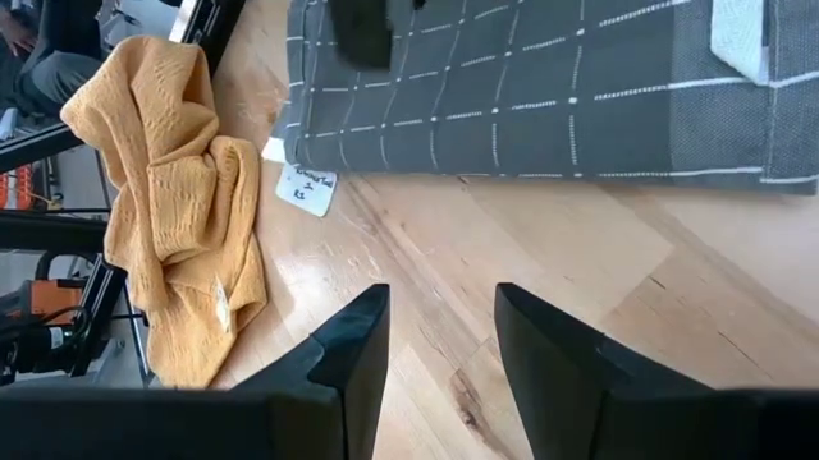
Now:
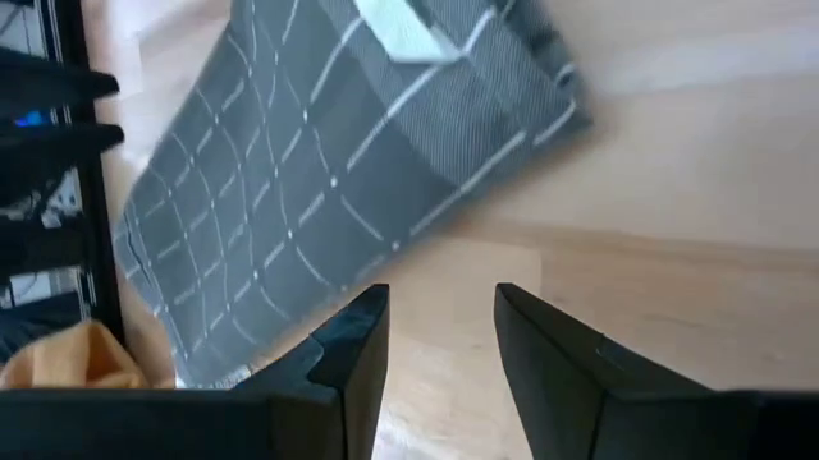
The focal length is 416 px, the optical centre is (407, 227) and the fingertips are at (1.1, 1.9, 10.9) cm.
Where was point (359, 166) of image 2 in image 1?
[609, 104]
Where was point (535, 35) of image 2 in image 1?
out of view
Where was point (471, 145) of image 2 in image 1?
[715, 150]
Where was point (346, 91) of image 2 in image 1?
[643, 42]
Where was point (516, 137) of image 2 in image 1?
[754, 168]
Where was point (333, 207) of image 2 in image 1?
[557, 118]
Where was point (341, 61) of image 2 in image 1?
[658, 15]
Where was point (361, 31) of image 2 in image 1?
[700, 6]
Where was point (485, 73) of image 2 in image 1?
[777, 111]
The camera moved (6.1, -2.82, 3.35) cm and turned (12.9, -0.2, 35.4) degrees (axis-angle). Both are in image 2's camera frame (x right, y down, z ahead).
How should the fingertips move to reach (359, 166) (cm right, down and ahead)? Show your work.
Same point in image 1: (609, 104)
Lens distortion: small
Without the rotation = (609, 104) rotated by (-12.9, 0.2, -35.4) degrees = (523, 108)
Shift in x = 523 - 359 = 164 px
Pixels from centre = 523 - 407 = 116 px
Depth = (focal length * move right - pixels from centre * move ahead) / shift = (416 * 6.1 - 116 * 3.35) / 164 = (2537.6 - 388.6) / 164 = 2149 / 164 = 13.1 cm
Right of the camera = (x - centre x) * depth / focal length = (359 - 407) * 13.1 / 416 = -1.5 cm
Down from the camera = (y - centre y) * depth / focal length = (166 - 227) * 13.1 / 416 = -1.9 cm
From the fingertips = (right, down, depth) - fingertips = (-1.5, -1.9, 13.1) - (1.1, 1.9, 10.9) = (-2.6, -3.8, 2.2) cm
Between the fingers? no
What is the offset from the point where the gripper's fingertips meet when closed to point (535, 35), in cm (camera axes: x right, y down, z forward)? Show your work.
Same point in image 1: out of view, so can't triangulate
Depth by eye ≈ 11.5 cm
Right of the camera = (x - centre x) * depth / focal length = (535 - 407) * 11.5 / 416 = 3.5 cm
Down from the camera = (y - centre y) * depth / focal length = (35 - 227) * 11.5 / 416 = -5.3 cm
From the fingertips = (right, down, depth) - fingertips = (3.5, -5.3, 11.5) - (1.1, 1.9, 10.9) = (2.4, -7.2, 0.6) cm
Between the fingers? no
